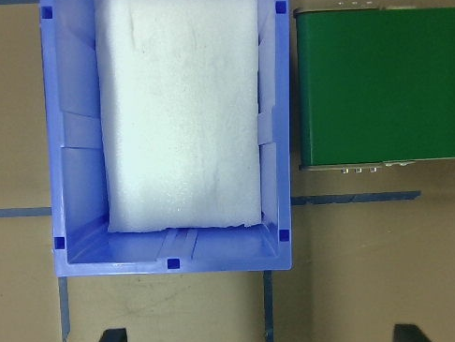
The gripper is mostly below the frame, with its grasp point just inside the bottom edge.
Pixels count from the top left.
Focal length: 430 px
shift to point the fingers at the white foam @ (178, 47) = left: 0.063 m / up: 0.166 m
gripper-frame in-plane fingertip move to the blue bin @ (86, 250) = left: 0.142 m / down: 0.034 m
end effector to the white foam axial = 0.322 m
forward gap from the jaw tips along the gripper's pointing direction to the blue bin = 0.242 m
